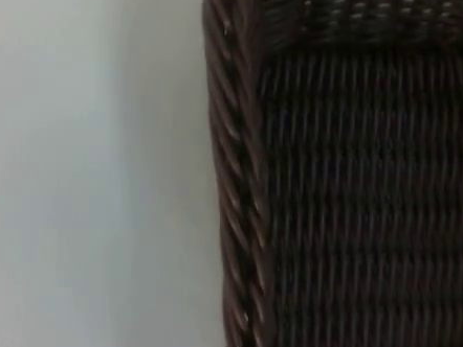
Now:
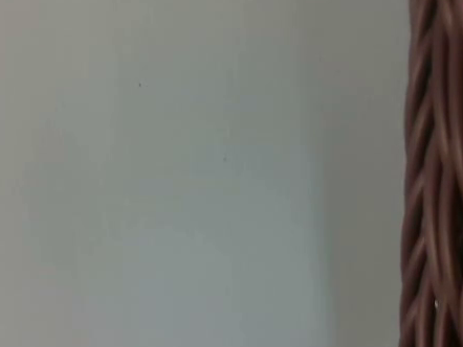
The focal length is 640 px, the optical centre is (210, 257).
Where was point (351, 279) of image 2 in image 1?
out of view
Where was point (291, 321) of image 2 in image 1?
out of view
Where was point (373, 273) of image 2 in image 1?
out of view
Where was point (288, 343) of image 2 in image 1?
out of view
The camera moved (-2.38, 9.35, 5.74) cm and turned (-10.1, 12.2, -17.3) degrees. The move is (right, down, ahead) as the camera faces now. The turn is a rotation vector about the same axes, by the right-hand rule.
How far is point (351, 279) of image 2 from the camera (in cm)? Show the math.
In image 1: out of view, so can't triangulate
Estimated depth ≈ 28.5 cm
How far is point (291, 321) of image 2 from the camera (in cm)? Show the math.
In image 1: out of view, so can't triangulate
Estimated depth ≈ 27.7 cm
